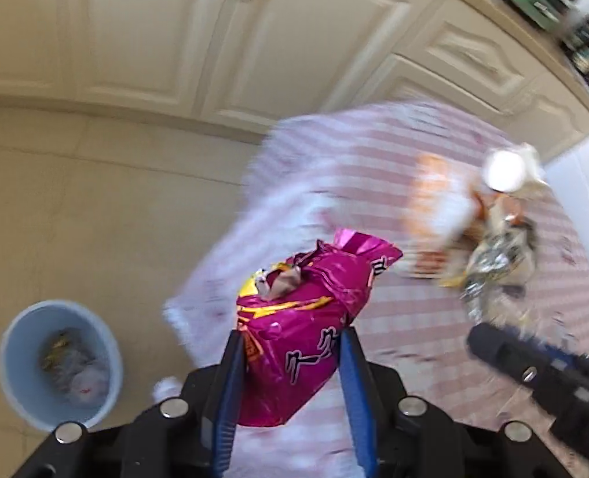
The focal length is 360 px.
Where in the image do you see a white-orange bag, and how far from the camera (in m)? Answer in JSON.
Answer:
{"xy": [438, 199], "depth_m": 0.262}

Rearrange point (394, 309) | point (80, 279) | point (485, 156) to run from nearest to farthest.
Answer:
1. point (394, 309)
2. point (485, 156)
3. point (80, 279)

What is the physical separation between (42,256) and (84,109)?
1.610ft

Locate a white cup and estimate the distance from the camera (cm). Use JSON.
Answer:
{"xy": [504, 168], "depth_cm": 37.0}

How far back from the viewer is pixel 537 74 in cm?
73.5

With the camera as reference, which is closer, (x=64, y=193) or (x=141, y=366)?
(x=141, y=366)

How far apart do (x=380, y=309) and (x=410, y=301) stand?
0.110 feet

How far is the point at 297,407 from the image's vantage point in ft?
0.377

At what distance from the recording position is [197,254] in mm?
959

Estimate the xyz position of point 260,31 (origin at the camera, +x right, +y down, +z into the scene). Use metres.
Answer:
(-0.078, -0.484, 0.726)

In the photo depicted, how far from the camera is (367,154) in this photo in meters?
0.321

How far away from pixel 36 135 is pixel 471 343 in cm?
121.9

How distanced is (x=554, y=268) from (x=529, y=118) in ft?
2.490

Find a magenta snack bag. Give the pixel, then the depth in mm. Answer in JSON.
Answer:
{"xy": [306, 326], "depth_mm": 116}

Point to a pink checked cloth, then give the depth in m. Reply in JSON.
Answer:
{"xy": [460, 372], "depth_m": 0.274}

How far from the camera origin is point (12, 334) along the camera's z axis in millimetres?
489

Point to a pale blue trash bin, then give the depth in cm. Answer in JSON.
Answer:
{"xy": [60, 364], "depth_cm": 65.7}

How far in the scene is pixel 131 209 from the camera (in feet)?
3.042

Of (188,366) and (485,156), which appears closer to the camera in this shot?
(485,156)

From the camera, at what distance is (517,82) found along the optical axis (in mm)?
781

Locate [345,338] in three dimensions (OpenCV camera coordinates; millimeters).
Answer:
(17, 33, 115)

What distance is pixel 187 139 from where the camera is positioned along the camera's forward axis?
1076mm
